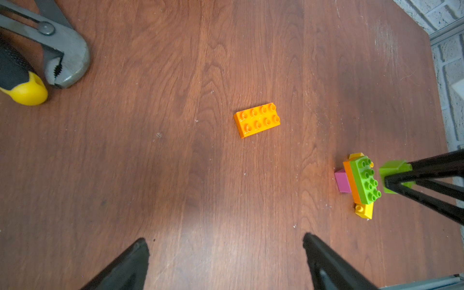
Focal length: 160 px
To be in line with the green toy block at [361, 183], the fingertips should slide 21.1 centimeters right.
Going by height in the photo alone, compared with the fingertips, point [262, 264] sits lower.
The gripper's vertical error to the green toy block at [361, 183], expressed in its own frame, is 7.3 centimeters down.
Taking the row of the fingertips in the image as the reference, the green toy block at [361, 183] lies above it.
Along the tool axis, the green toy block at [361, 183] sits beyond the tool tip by 14.4 centimeters.
